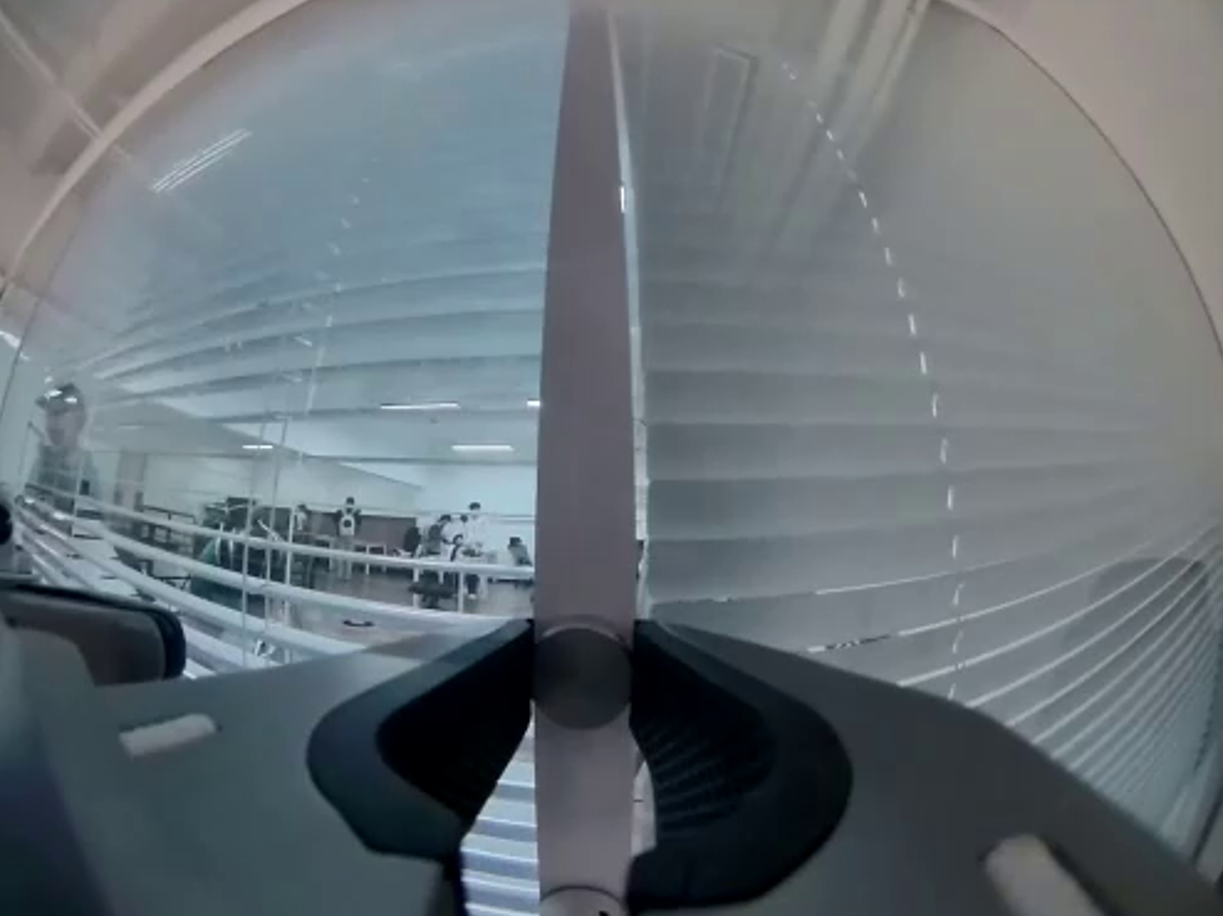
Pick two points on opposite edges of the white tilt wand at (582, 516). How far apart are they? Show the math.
Real size: about 2.8 cm
Edges: (535, 516), (635, 516)
Size in the image = 635 - 535 = 100 px
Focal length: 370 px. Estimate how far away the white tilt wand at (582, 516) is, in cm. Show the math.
Depth = focal length * real size / size in the image = 370 * 2.8 / 100 = 10.4 cm
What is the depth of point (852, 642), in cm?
12.3
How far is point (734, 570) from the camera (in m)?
0.136
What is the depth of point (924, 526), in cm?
13.4
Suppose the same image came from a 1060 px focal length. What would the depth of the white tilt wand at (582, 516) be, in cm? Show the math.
Depth = focal length * real size / size in the image = 1060 * 2.8 / 100 = 29.7 cm
